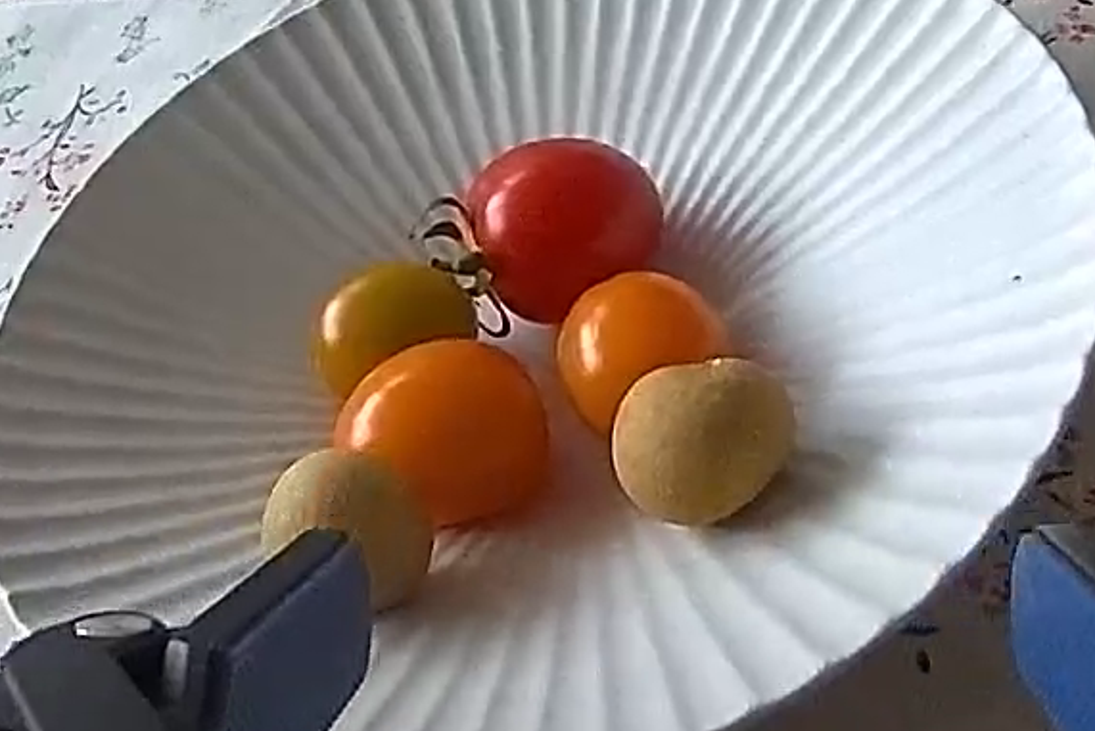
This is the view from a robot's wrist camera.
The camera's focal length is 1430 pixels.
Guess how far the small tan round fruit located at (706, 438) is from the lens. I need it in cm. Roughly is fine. 21 centimetres.
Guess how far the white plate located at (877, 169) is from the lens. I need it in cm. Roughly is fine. 26 centimetres.
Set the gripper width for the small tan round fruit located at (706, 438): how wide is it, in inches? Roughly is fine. 1 inch.
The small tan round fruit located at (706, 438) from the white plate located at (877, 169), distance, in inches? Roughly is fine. 3 inches.
